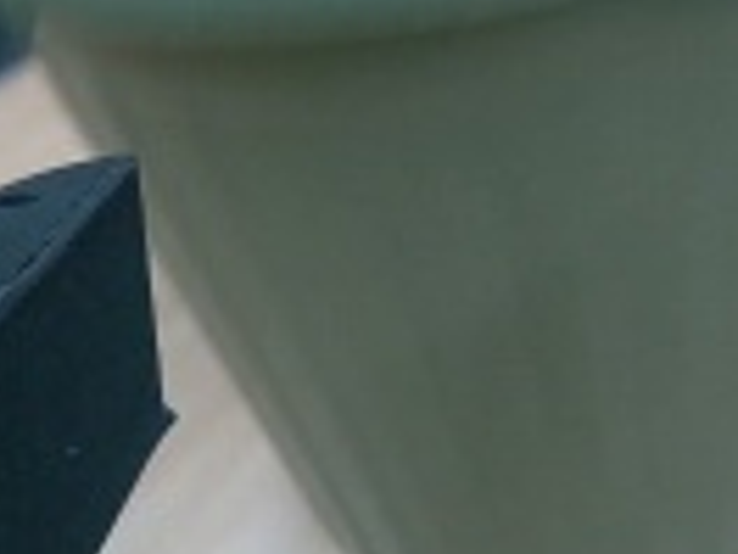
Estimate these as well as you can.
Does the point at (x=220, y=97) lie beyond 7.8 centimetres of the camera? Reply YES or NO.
YES.
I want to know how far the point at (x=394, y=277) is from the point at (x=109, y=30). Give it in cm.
About 6.3 centimetres.
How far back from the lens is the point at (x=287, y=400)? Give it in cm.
About 26.1 centimetres.
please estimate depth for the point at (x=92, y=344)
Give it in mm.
About 94 millimetres.
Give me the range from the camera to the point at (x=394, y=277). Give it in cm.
About 21.3 centimetres.
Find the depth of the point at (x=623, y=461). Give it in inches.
About 9.9 inches.
